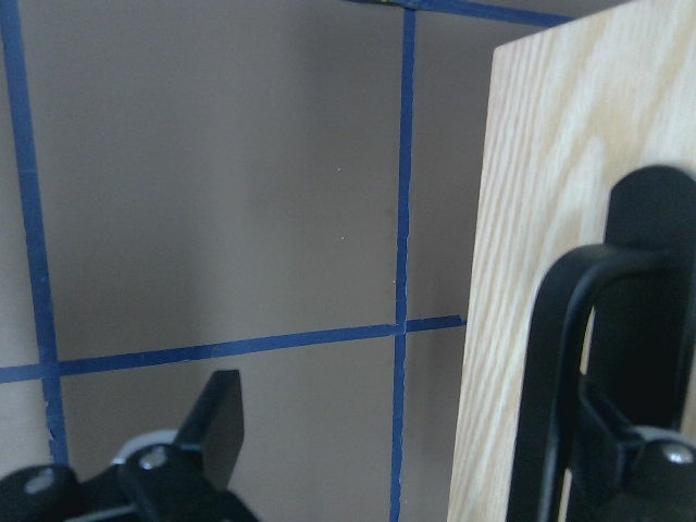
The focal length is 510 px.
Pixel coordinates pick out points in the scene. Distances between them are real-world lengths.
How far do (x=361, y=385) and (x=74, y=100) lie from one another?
0.270 m

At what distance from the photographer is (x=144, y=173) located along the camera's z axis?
0.310 meters

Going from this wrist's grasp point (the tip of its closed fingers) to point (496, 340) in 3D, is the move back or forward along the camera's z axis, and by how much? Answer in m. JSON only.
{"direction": "forward", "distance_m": 0.051}

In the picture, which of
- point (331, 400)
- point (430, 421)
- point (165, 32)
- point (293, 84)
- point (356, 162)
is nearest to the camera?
point (165, 32)

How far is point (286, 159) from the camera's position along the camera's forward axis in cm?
33.9

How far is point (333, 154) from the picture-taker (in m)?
0.349

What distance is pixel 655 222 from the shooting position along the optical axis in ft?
0.453

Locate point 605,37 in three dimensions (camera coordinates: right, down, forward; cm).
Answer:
(7.9, -7.0, 16.1)

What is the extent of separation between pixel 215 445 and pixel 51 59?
0.265 meters

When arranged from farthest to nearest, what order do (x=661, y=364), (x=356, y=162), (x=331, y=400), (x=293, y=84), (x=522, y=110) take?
(x=331, y=400)
(x=356, y=162)
(x=293, y=84)
(x=522, y=110)
(x=661, y=364)

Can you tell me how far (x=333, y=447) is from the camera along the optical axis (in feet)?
1.288

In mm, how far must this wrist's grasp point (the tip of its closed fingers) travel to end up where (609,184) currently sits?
92

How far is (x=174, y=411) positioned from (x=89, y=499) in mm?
264

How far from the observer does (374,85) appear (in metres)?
0.350

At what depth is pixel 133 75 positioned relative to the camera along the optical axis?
298 millimetres

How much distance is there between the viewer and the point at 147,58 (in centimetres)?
29.9

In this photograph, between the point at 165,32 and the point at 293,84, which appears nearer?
the point at 165,32

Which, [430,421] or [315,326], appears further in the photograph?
[430,421]

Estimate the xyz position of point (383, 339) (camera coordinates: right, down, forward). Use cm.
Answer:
(2.0, 6.2, 39.0)

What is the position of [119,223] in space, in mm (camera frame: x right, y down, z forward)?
(-145, -22, 310)

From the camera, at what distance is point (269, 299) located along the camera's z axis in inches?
13.88

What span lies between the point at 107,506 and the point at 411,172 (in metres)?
0.311

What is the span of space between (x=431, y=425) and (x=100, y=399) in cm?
25.0

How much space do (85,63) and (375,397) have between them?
0.977 feet

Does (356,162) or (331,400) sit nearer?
(356,162)

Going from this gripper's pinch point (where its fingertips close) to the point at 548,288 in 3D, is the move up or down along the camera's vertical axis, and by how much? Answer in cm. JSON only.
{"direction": "up", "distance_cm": 3.1}

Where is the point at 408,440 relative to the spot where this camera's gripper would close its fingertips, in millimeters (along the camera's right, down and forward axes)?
(31, 110, 257)
